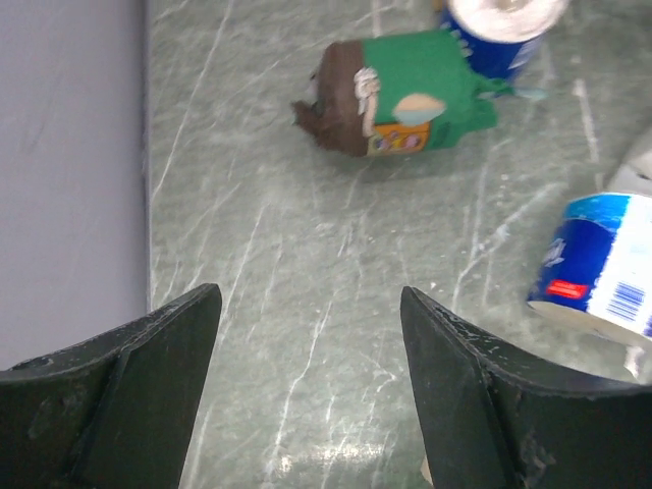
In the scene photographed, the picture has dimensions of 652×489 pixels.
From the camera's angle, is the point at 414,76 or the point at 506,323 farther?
the point at 506,323

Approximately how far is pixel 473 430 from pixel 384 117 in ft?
1.072

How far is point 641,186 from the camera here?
1.344 feet

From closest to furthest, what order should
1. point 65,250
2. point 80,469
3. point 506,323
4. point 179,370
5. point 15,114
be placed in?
point 80,469 < point 179,370 < point 15,114 < point 65,250 < point 506,323

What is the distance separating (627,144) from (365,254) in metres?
0.314

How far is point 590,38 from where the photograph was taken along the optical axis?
457 millimetres

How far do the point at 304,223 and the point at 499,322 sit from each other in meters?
0.235

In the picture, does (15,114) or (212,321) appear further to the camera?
(15,114)

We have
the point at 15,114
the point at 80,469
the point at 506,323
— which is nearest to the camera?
the point at 80,469

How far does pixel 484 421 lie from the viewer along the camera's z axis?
73 mm

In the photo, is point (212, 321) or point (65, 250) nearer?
point (212, 321)

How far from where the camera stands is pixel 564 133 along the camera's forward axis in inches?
17.42

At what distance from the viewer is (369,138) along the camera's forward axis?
38.0cm

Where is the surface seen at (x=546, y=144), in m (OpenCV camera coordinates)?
(0.248, -0.115, 0.442)

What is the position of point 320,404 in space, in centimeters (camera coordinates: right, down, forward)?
(-0.5, 16.6, 41.8)

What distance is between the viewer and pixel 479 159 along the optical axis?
0.445 m

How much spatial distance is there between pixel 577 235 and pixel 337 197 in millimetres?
236

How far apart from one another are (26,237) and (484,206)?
432mm

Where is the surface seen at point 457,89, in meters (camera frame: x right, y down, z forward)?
(0.120, -0.142, 0.356)

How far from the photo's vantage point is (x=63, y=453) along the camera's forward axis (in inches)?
2.58

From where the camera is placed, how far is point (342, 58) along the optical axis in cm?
36.7

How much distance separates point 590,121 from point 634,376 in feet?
0.904

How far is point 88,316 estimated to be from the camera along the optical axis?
37.2 cm
